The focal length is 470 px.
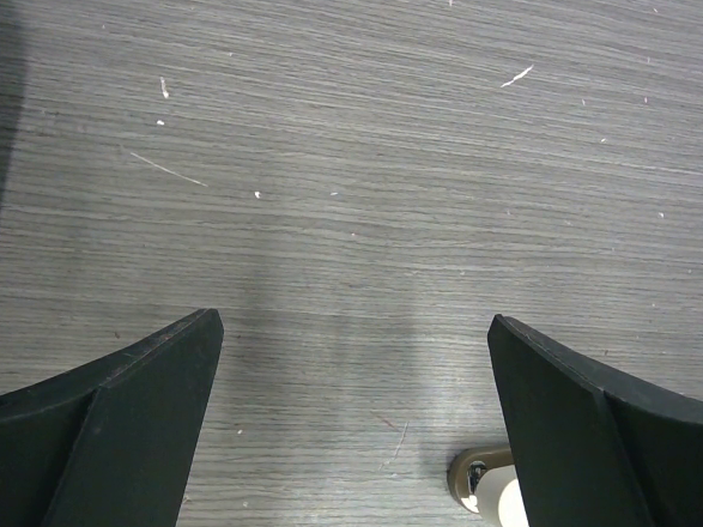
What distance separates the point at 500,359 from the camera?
138 millimetres

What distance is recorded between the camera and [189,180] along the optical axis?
8.60 inches

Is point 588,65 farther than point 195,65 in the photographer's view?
Yes

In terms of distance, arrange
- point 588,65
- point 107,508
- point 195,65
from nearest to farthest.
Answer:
point 107,508, point 195,65, point 588,65

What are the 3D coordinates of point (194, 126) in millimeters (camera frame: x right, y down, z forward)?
(-74, -65, 223)

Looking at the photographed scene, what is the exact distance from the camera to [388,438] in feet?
0.702

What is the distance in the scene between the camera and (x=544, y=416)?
104mm

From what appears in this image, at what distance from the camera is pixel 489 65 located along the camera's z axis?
0.259m

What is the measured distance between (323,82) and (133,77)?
0.090 meters

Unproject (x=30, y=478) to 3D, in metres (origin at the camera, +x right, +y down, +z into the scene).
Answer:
(-0.044, 0.029, 0.064)

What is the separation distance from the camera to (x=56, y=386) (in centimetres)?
8.5

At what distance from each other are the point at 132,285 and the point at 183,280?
0.071 ft

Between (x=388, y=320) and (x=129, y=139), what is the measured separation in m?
0.146

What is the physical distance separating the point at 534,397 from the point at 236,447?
0.139 meters

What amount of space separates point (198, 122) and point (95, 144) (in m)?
0.046

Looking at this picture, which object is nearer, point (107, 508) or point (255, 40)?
point (107, 508)

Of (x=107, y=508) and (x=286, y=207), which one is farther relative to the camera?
(x=286, y=207)

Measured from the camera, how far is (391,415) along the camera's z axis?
216mm

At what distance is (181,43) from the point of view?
229mm

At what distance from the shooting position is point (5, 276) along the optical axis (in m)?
0.198

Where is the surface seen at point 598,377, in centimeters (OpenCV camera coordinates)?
(4.9, 2.3, 9.1)

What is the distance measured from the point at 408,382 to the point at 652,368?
13.6 cm

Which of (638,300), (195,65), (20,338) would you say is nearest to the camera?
(20,338)
